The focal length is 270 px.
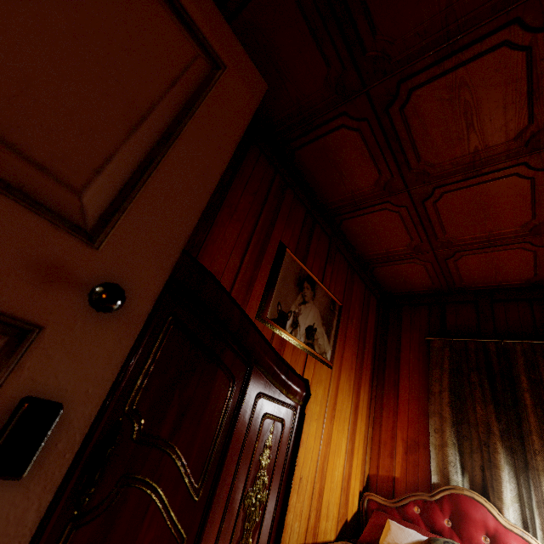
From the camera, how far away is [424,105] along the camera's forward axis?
1607 millimetres

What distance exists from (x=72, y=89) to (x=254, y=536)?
4.36 feet

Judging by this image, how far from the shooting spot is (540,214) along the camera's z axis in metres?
2.00

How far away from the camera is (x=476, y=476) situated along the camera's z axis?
7.22 feet

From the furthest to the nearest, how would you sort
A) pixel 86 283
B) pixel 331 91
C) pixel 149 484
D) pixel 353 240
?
pixel 353 240, pixel 331 91, pixel 149 484, pixel 86 283

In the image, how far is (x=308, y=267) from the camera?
2328 mm

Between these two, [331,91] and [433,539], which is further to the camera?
[433,539]

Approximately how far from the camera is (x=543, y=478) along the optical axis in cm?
196

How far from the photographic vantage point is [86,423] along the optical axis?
46 centimetres

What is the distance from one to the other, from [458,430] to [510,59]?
2.73 meters

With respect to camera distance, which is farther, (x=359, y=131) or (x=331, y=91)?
(x=359, y=131)

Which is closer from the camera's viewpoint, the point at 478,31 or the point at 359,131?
the point at 478,31

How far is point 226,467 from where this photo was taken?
862mm

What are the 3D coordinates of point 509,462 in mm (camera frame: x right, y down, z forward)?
(1836, 1474, 2102)

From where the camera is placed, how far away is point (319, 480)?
2070 millimetres

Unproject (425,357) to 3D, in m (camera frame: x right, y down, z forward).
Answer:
(1.66, 0.93, 2.95)

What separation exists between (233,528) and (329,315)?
5.85 feet

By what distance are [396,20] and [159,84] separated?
1364mm

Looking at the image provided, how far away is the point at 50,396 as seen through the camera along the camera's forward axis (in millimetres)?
427

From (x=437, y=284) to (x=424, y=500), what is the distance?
2.01 m

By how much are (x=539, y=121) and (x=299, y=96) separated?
1.37 meters

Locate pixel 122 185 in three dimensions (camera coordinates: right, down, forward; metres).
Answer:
(-0.31, -0.18, 0.57)

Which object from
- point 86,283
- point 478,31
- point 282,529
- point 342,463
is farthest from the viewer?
point 342,463
